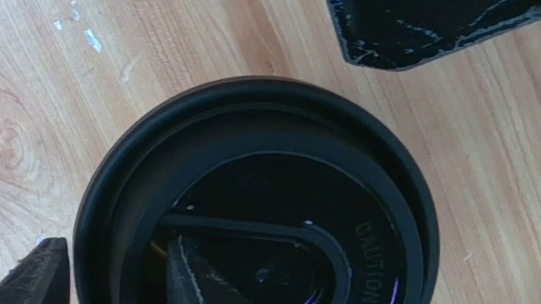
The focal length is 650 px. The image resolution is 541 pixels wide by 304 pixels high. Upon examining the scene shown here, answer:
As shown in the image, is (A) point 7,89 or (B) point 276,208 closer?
(B) point 276,208

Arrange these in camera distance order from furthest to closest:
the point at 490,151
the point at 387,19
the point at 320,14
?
1. the point at 490,151
2. the point at 320,14
3. the point at 387,19

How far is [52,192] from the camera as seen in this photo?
0.773 feet

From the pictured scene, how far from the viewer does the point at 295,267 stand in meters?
0.147

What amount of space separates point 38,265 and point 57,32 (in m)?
0.134

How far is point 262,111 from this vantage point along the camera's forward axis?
14.8cm

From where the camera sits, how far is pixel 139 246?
135 mm

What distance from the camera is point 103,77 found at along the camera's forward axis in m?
0.233

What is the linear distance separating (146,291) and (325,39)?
139mm

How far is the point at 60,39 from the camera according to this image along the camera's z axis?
228mm

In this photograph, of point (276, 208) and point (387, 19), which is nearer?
point (387, 19)

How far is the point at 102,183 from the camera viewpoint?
144 millimetres

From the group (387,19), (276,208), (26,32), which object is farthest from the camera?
(26,32)

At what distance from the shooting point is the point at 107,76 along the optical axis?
0.234 meters

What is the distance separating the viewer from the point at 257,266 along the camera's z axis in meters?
0.145

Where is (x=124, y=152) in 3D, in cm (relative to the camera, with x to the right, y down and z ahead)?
(-3.3, 0.0, 14.4)

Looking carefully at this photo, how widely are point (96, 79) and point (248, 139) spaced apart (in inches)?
4.47

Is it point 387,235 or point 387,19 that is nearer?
point 387,19

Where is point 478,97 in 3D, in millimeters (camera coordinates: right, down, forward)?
(75, -20, 265)

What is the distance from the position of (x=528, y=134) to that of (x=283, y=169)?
0.159 meters

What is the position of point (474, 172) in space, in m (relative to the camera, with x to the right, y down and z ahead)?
(0.075, 0.008, 0.269)

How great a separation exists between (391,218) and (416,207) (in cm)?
1.4

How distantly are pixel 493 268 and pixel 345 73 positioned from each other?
0.099 meters
